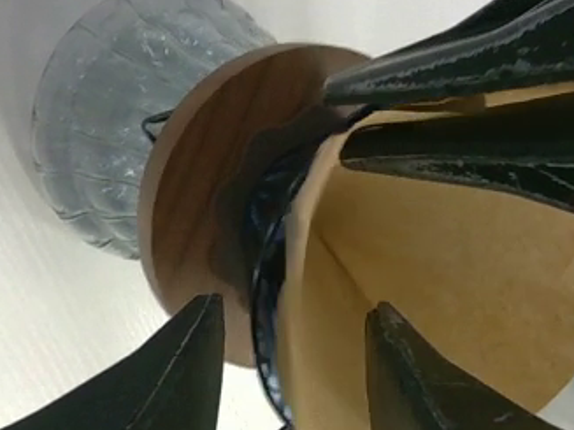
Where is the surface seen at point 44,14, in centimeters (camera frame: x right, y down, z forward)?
(-8.6, -7.1, 24.5)

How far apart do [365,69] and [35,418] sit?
84mm

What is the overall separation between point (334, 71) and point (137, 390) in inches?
4.60

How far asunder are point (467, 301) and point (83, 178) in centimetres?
13.7

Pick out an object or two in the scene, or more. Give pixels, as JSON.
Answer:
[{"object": "glass pitcher", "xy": [104, 107]}, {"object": "brown ring", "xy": [193, 188]}]

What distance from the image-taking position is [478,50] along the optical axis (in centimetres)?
11.0

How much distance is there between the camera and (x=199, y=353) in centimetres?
11.6

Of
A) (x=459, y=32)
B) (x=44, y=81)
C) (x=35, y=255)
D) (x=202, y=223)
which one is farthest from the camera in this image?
(x=35, y=255)

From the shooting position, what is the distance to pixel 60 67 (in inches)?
9.82

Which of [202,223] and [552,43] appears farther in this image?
[202,223]

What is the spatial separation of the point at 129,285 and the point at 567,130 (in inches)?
9.04

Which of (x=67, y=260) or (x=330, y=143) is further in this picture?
(x=67, y=260)

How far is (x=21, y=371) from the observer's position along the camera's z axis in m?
0.28

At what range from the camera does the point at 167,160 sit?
0.17 metres

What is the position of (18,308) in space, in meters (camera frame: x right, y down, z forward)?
(-0.108, 0.037, 0.274)

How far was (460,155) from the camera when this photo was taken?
0.397 feet

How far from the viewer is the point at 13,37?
0.788 feet

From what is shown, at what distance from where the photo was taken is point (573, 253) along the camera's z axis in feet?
0.62
